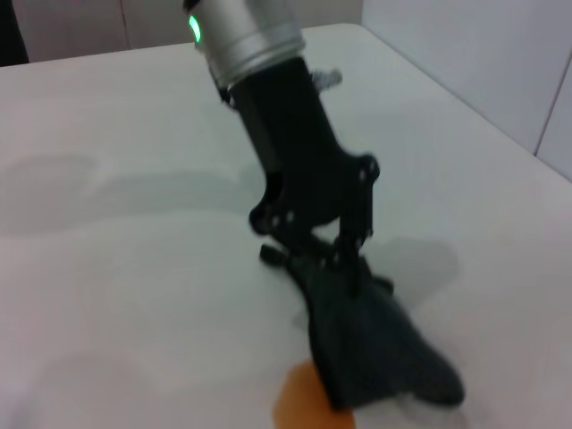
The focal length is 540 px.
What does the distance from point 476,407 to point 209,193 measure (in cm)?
29.0

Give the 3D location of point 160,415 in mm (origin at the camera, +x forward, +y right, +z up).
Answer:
(338, -82, -124)

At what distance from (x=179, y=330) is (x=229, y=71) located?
193 mm

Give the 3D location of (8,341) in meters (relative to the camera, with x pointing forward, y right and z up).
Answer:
(0.375, -0.194, -0.086)

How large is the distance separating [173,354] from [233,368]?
4.3 cm

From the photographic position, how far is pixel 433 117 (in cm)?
63.0

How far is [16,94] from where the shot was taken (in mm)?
634

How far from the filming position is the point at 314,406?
1.137ft

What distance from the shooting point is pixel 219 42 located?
0.949ft

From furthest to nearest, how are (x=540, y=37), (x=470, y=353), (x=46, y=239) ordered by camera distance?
(x=540, y=37) → (x=46, y=239) → (x=470, y=353)

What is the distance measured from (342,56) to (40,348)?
0.541 metres

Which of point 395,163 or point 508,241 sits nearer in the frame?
point 508,241

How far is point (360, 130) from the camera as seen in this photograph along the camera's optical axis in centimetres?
60.5

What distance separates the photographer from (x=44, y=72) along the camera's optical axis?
678mm

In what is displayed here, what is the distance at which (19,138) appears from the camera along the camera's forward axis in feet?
1.854

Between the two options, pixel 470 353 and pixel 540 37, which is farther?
pixel 540 37

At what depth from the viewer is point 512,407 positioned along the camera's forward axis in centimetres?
35.2

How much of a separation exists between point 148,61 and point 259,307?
1.455 ft

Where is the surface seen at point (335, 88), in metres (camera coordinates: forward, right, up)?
(0.677, 0.054, 0.160)

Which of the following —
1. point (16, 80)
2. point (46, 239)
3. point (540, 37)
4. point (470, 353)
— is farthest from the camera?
point (16, 80)

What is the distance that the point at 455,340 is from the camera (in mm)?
391

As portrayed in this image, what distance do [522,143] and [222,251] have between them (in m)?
0.349

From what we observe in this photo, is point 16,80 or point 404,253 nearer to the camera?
point 404,253
